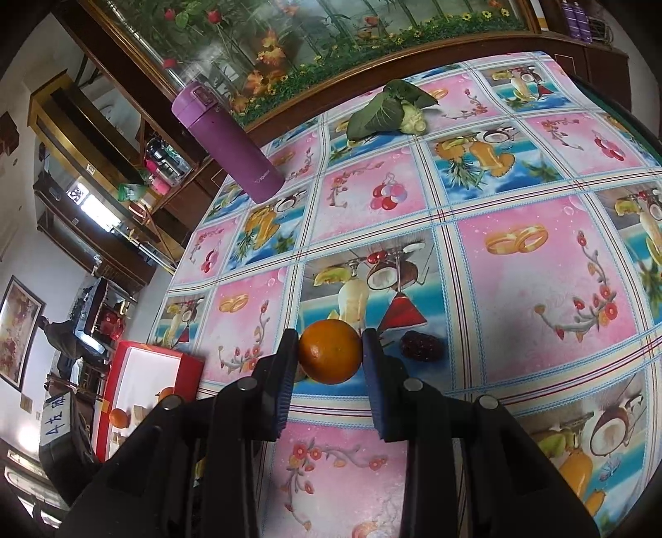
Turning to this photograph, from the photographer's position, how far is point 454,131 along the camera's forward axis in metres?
0.255

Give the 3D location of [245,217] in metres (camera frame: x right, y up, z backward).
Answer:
(-0.137, 0.092, -0.402)

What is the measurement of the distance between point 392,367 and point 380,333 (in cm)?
8.5

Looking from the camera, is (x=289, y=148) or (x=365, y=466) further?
(x=289, y=148)

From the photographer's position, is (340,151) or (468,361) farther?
(340,151)

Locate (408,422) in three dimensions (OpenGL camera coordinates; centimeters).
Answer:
(2.5, -4.6, -6.6)

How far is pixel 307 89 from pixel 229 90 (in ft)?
1.444

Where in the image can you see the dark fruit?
(422, 345)

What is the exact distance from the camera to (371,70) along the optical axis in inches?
32.38

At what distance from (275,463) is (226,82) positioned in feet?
4.930

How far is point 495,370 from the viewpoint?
0.118 metres

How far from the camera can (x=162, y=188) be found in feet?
4.831

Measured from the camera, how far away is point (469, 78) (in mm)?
269

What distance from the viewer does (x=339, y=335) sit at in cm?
11.5

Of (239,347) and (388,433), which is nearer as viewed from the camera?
(388,433)

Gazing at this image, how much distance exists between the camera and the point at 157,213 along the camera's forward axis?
1.711 metres

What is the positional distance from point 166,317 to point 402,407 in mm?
407

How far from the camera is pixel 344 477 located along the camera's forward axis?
4.90 inches
